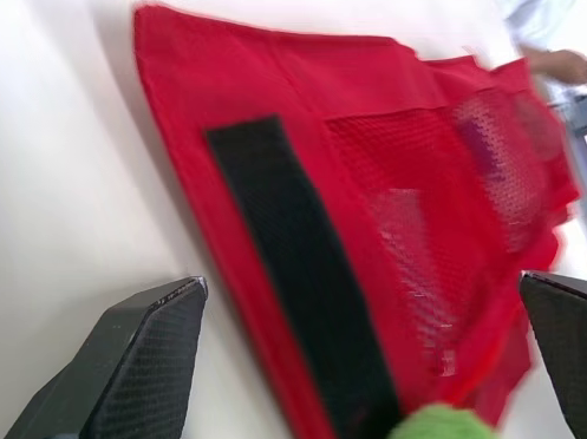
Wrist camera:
Prompt: what depth is the black strip at column 297, row 303 at
Measure in inches. Number only.
Response: 4.1

Prompt: what depth is the point at column 248, row 162 at
Measure in inches. Number only.
Response: 4.3

Prompt: what depth is the point at column 234, row 251 at
Measure in inches. Number only.
Response: 4.0

